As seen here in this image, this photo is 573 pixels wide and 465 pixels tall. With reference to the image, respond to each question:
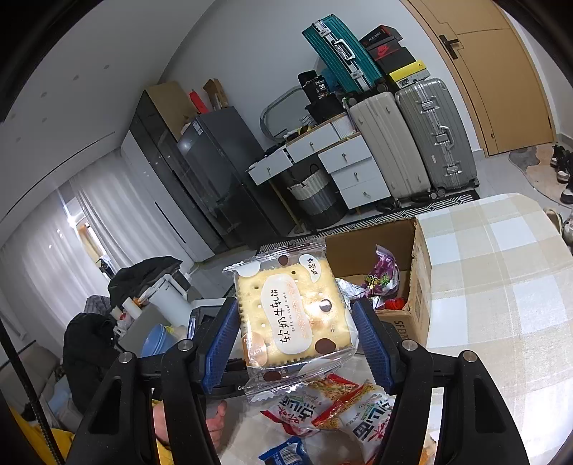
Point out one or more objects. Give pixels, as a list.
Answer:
- clear-wrapped cracker packet (294,315)

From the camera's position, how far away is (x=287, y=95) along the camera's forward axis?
187.8 centimetres

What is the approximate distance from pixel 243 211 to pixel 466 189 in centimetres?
228.4

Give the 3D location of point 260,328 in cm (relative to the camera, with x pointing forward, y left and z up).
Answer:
(10.8, 1.9, -4.2)

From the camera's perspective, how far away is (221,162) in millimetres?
2155

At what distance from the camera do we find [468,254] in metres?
0.31

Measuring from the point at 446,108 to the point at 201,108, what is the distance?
259.7cm

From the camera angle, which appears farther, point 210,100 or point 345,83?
point 210,100

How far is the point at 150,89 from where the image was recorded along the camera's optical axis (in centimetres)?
189.5

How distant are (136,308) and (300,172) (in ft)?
5.97

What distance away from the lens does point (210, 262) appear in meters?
3.47

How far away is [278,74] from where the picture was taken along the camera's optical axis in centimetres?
181.8

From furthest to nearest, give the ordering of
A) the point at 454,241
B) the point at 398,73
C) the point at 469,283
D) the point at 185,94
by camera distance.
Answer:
the point at 185,94 > the point at 398,73 > the point at 454,241 > the point at 469,283

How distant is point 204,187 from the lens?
2569 mm

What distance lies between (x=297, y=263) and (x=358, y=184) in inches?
67.64

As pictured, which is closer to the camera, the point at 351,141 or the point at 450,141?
the point at 450,141

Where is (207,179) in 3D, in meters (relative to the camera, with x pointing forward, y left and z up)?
(2.438, 1.079, 0.839)

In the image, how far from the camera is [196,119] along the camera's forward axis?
185.4cm
